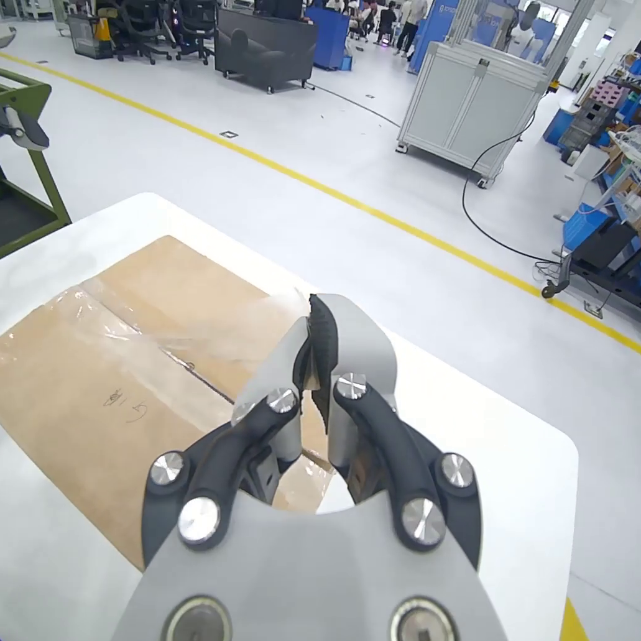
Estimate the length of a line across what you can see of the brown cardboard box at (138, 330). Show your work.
Real size ≈ 25.3 cm
Edge pixels: (46, 475), (191, 249)
Apparent size = √((191 − 46)² + (475 − 249)²) = 269 px
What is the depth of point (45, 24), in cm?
353.2
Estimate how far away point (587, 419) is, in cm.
125.0
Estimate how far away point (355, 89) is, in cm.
407.0
